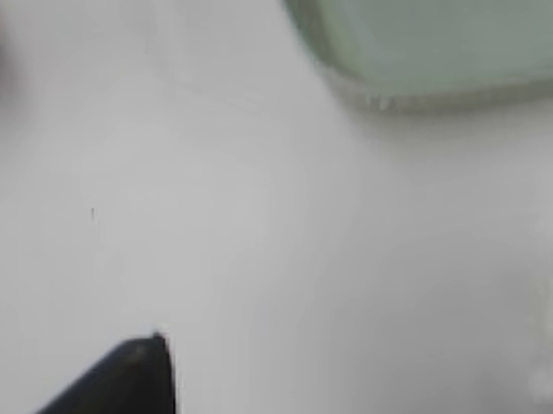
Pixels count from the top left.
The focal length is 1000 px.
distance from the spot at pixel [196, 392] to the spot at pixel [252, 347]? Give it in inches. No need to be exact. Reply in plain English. The spot at pixel [252, 347] lies at a distance from the spot at pixel [196, 392] of about 1 in.
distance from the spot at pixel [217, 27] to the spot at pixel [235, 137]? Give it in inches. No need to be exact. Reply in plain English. The spot at pixel [235, 137] lies at a distance from the spot at pixel [217, 27] of about 2 in.
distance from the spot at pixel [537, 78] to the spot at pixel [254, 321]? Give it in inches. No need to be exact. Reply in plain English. The spot at pixel [254, 321] lies at a distance from the spot at pixel [537, 78] of about 6 in.
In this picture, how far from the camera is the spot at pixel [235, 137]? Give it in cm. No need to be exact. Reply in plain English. The depth of the spot at pixel [235, 137] is 41 cm.
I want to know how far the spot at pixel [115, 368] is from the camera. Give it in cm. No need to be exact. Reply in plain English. The camera sees the spot at pixel [115, 368] at a depth of 11 cm.
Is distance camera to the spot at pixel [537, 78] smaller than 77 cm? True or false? True
